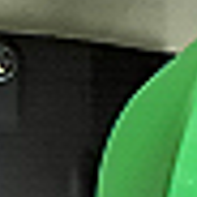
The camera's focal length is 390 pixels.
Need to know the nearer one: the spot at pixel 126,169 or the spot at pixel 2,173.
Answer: the spot at pixel 126,169
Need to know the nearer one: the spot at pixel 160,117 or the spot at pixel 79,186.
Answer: the spot at pixel 160,117
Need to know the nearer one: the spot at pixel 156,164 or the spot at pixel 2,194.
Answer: the spot at pixel 156,164
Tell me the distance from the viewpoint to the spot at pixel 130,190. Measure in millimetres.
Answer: 153 millimetres
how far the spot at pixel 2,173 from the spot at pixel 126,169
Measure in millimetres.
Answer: 435 millimetres
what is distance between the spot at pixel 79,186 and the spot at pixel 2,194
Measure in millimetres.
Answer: 125 millimetres
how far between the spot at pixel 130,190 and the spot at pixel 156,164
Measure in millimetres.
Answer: 17 millimetres
